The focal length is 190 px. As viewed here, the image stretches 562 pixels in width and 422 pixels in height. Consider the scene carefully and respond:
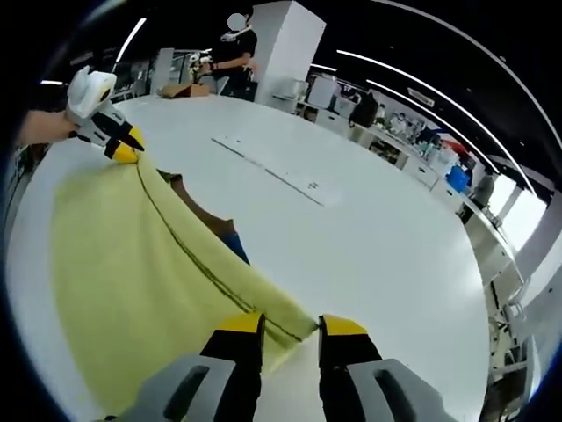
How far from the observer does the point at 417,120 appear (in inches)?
145.69

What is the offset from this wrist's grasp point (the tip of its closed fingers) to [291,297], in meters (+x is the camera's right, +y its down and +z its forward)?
(-0.008, 0.004, 0.023)

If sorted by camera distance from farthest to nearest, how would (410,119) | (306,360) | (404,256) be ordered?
(410,119) → (404,256) → (306,360)

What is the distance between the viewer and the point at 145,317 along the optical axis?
3.63 inches

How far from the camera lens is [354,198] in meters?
0.317

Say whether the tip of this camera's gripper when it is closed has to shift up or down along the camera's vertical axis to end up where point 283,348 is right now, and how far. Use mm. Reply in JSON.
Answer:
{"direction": "down", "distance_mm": 29}

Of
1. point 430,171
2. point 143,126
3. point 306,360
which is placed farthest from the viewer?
point 430,171

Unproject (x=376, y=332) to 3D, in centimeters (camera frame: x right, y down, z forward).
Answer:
(8.3, 9.8, 14.1)

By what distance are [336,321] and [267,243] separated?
0.112m

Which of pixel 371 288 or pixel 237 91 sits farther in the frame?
pixel 237 91

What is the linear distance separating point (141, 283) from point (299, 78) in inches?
123.40

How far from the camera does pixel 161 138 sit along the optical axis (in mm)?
309

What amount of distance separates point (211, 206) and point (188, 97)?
3.712ft

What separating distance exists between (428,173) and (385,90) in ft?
15.025

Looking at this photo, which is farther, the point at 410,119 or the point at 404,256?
the point at 410,119

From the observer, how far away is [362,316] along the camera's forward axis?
0.152 m

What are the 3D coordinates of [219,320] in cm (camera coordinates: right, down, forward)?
(-4.9, 6.6, 11.4)

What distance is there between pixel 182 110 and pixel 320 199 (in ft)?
2.208

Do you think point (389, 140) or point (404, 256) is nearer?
point (404, 256)

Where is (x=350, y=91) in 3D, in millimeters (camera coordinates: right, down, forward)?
(1489, -3249, 3357)

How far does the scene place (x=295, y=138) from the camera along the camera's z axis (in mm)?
492

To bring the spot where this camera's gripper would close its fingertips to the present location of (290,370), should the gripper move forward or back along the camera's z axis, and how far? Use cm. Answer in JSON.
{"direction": "back", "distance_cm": 2.3}

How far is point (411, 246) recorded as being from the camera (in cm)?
26.2

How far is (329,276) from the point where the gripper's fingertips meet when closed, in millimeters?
59

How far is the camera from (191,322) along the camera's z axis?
0.346 ft

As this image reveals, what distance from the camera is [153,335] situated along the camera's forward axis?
3.41 inches

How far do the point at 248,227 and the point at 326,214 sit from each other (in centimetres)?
11.4
